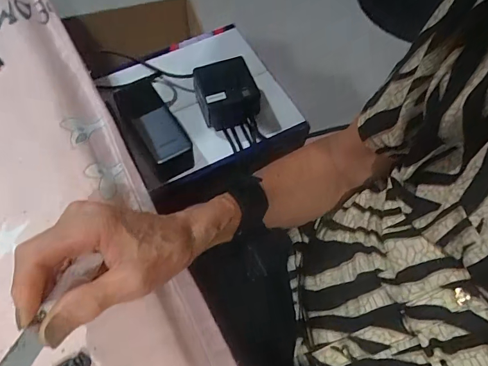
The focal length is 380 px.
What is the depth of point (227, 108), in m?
0.52
